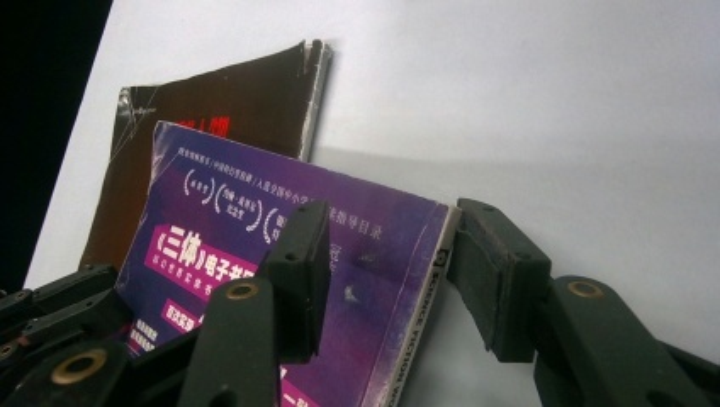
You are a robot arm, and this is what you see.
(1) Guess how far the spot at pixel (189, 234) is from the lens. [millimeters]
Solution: 185 mm.
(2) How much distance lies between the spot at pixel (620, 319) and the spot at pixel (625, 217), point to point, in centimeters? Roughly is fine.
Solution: 4 cm.
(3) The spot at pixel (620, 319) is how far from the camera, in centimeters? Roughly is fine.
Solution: 6 cm.
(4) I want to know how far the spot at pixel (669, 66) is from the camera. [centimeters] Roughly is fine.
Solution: 9 cm.
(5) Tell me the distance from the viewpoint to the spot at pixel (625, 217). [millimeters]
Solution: 91 mm.
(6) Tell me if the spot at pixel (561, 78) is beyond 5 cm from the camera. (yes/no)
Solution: Yes.
